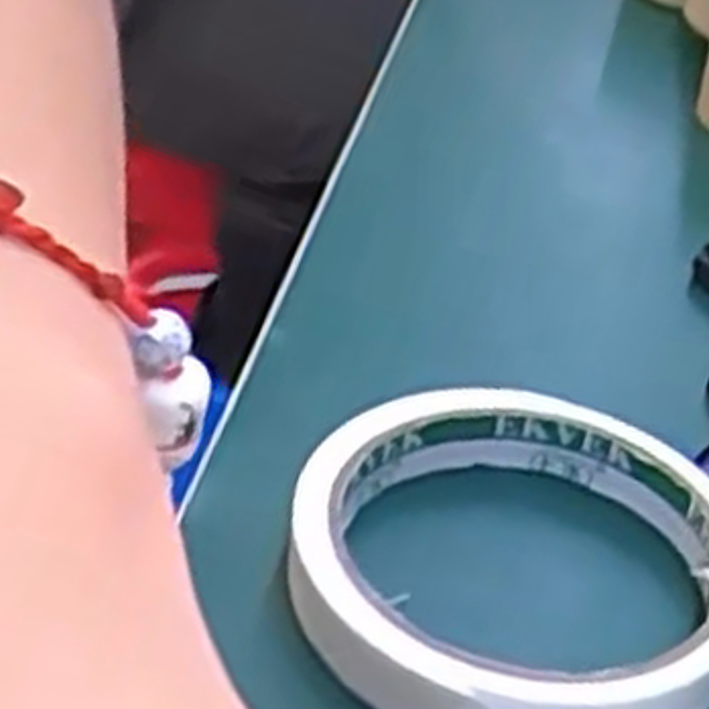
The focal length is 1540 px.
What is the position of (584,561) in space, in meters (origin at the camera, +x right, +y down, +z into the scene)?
(0.050, 0.045, 0.341)

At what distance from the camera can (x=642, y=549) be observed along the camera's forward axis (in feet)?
1.117

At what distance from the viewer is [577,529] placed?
34.5 cm

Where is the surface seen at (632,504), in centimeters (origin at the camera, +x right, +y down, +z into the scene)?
(6.2, 3.3, 34.5)

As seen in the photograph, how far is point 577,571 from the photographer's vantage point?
13.39 inches

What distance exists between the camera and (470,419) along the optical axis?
34.5cm

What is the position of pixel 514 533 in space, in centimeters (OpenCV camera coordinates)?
(3.6, 4.0, 34.7)

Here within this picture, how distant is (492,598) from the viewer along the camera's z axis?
0.338 metres

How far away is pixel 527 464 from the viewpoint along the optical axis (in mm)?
352

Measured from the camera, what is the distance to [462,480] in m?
0.349

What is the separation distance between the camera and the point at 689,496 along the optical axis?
0.330 m

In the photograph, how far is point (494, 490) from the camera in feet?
1.154
